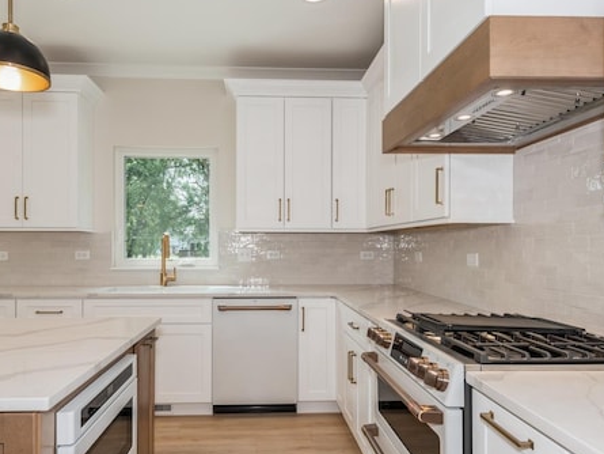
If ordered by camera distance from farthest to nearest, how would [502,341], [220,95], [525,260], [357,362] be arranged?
[220,95]
[357,362]
[525,260]
[502,341]

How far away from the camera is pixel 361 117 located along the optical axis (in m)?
3.69

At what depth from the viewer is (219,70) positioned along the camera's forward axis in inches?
155

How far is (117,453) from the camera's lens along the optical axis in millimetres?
1503

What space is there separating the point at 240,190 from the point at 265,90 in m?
0.78

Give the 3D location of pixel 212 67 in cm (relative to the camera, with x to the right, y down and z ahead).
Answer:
(-75, -132, 392)

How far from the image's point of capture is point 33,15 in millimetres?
3021

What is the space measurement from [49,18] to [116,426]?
279cm

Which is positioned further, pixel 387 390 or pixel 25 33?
pixel 25 33

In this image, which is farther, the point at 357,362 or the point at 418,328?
the point at 357,362

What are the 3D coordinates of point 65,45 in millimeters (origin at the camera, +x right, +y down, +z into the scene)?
(-1769, -1352, 3470)

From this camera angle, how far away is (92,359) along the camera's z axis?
1.31 meters

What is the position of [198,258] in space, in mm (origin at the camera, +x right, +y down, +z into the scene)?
(-879, 273, 3926)

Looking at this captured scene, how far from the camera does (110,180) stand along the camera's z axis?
151 inches

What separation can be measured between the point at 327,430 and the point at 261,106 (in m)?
2.37

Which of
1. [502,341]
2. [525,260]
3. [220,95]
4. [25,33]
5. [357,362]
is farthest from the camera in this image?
[220,95]

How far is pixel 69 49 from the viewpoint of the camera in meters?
3.54

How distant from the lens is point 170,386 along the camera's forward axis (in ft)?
10.6

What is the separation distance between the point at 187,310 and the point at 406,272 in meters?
1.70

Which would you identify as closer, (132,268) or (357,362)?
(357,362)

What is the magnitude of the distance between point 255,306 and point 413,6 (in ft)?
7.00

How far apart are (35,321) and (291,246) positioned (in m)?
2.29

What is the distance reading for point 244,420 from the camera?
319cm
